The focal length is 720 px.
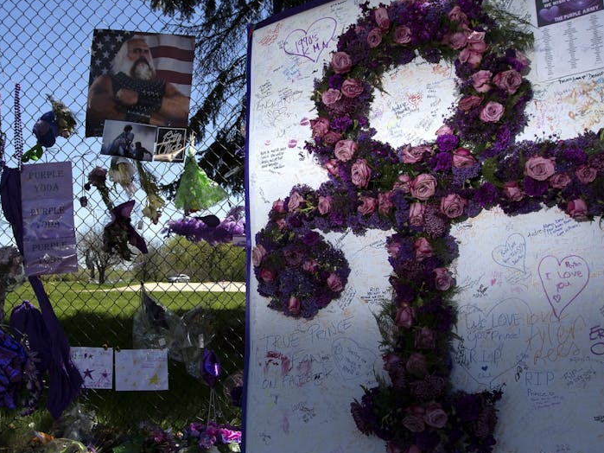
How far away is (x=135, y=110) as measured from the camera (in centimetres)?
418

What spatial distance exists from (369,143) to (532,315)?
839 millimetres

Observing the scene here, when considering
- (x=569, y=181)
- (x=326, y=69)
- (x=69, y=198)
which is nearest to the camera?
(x=569, y=181)

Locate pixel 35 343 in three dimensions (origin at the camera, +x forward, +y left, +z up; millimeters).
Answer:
(4115, 1595, -700)

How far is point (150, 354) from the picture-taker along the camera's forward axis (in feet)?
14.1

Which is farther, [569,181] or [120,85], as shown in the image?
[120,85]

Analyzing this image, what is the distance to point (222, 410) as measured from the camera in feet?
15.3

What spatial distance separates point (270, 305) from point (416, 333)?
64 cm

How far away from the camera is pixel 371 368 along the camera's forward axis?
2.70 metres

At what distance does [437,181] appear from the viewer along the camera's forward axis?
264cm

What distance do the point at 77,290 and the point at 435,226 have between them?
2.78 m

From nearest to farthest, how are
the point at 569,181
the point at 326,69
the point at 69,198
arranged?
the point at 569,181
the point at 326,69
the point at 69,198

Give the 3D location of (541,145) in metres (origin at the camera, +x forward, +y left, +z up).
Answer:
(2.49, -0.76, 0.25)

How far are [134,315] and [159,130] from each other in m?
1.22

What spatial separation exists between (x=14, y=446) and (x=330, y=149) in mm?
2882

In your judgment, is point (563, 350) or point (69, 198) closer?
point (563, 350)

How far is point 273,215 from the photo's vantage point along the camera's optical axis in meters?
2.95

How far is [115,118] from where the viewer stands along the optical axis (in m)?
4.15

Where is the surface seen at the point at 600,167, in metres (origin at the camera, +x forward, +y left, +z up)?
(2.37, -0.90, 0.17)

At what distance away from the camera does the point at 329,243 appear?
2.83m

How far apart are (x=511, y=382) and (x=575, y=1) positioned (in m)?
1.23

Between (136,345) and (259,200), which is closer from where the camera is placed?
(259,200)

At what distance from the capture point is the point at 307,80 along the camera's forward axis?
298 cm
